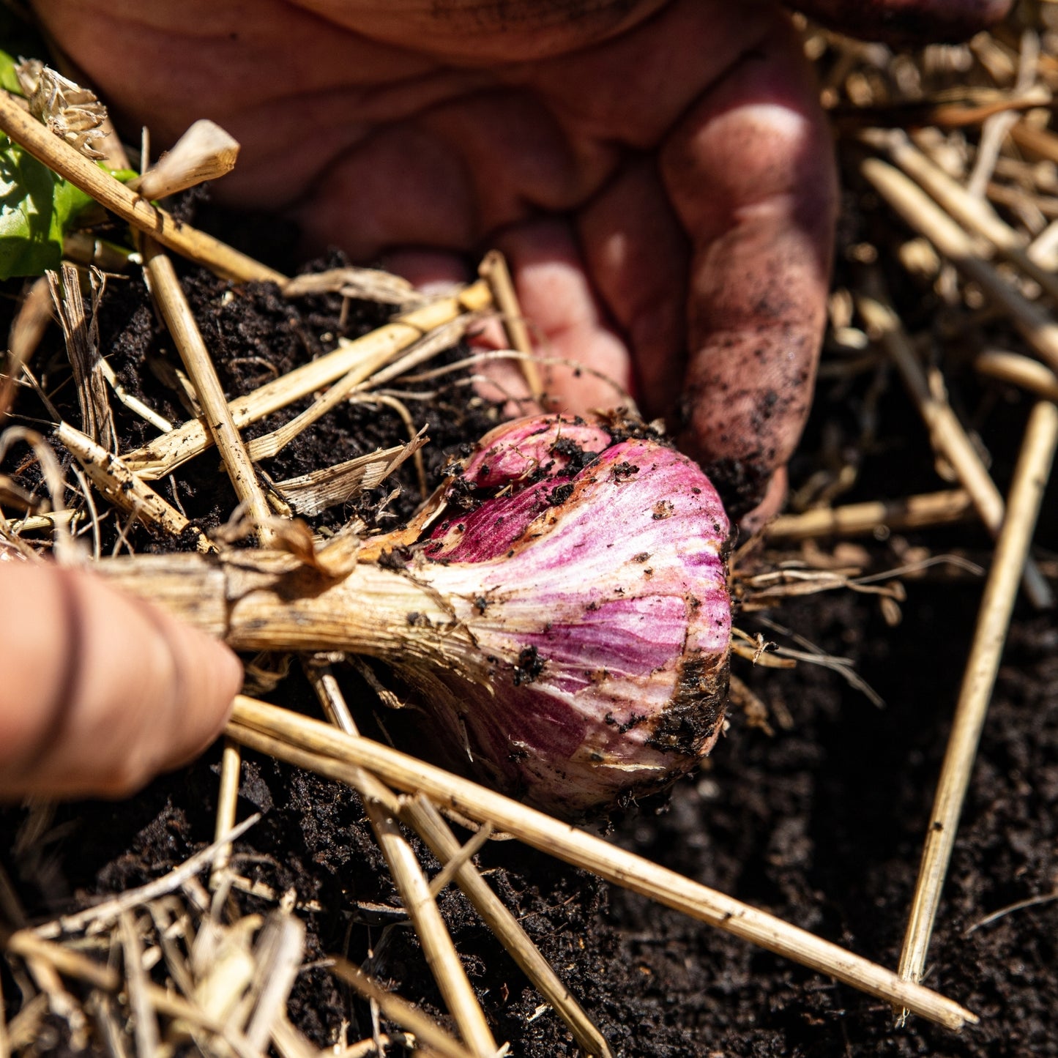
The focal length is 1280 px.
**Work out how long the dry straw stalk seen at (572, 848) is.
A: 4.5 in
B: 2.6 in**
A

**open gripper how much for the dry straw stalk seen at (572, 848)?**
0.2 in

